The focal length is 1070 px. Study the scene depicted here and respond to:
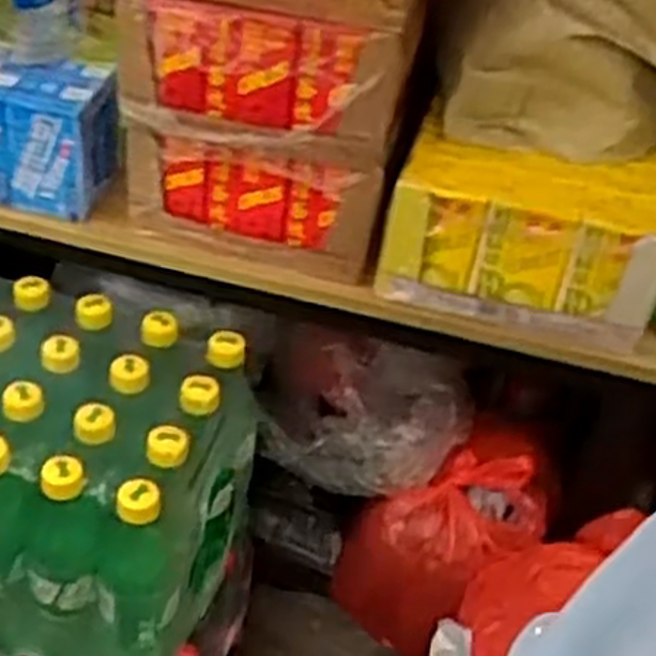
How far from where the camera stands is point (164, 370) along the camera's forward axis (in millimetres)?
876

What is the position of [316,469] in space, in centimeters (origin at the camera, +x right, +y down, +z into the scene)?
(-1.3, 13.7, 103.2)

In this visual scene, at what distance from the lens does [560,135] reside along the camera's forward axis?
0.827 metres

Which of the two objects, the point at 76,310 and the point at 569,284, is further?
the point at 76,310

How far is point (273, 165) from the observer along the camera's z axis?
811 millimetres

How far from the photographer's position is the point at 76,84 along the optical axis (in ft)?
2.821

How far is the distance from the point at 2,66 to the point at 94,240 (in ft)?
0.536

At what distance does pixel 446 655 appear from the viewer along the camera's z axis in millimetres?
940

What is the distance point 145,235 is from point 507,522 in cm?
40.8

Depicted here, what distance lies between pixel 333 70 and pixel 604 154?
0.709 ft

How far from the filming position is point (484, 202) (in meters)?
0.783

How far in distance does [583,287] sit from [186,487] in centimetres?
32.9

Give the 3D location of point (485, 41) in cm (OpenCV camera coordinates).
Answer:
(10.6, -19.7, 76.1)

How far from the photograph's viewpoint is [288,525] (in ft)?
3.661

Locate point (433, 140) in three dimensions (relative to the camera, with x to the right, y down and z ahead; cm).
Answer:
(7.6, -14.0, 82.1)

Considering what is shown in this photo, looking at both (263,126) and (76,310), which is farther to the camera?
(76,310)

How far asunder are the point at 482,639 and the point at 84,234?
0.465 meters

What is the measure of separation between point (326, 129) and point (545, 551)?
0.386m

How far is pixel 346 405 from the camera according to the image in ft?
3.363

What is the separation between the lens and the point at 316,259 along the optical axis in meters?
0.851
